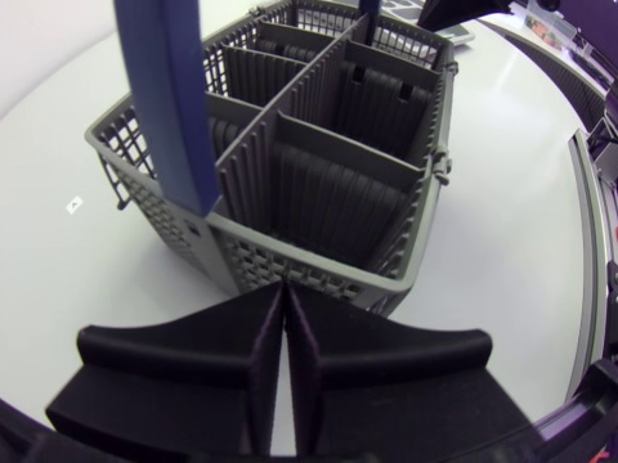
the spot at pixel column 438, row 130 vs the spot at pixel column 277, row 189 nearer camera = spot at pixel column 438, row 130
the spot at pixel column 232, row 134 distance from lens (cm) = 14.0
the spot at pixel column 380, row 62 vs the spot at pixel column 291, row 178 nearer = spot at pixel column 291, row 178
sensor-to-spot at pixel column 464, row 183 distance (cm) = 26.4
